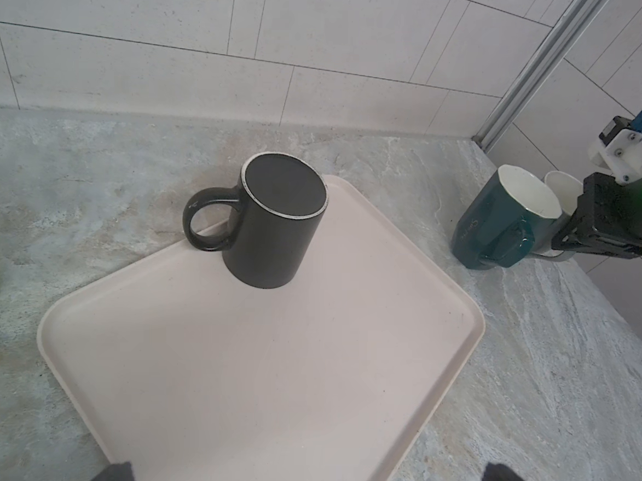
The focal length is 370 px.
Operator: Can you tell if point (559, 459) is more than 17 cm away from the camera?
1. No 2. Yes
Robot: 2. Yes
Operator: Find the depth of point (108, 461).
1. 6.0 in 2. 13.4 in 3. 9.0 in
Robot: 3. 9.0 in
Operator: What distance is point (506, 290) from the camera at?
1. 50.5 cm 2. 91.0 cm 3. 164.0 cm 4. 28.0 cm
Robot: 1. 50.5 cm
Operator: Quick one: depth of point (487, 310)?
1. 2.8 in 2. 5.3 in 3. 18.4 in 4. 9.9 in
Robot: 3. 18.4 in
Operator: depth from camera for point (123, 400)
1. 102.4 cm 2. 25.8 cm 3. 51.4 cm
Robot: 2. 25.8 cm
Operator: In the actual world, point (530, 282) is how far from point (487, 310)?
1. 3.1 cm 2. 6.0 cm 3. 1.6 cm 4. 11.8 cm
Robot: 4. 11.8 cm
